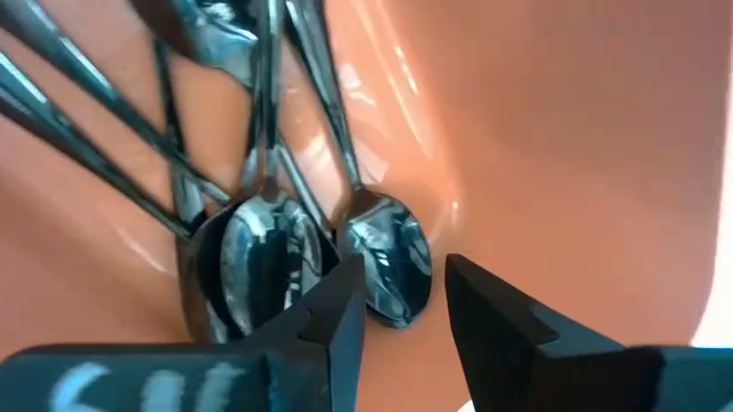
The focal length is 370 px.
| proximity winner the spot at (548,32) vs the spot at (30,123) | the spot at (548,32) |
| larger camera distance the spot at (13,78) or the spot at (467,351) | the spot at (13,78) |
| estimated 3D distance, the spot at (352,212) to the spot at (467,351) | 10 cm |
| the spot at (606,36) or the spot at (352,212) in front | the spot at (606,36) |
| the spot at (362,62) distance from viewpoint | 16 cm |
